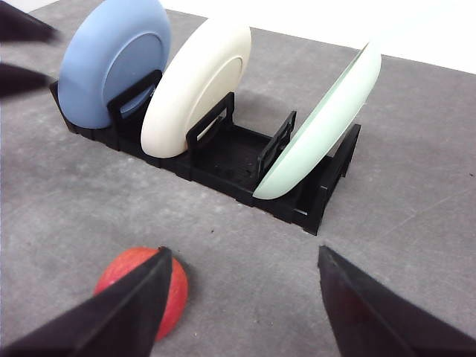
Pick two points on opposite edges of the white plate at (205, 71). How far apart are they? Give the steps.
Real size: about 17.1 cm
Edge pixels: (148, 154), (238, 24)
Size in the image = sqrt((238 - 148)^2 + (154 - 24)^2) = 158 px
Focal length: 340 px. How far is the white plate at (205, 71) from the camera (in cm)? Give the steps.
Distance from the camera = focal length * real size / size in the image = 340 * 17.1 / 158 = 36.8 cm
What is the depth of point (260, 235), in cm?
38.2
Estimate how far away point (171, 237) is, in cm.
38.0
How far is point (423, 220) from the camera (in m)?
0.394
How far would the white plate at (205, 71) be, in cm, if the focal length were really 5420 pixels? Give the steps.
Distance from the camera = focal length * real size / size in the image = 5420 * 17.1 / 158 = 586.6 cm
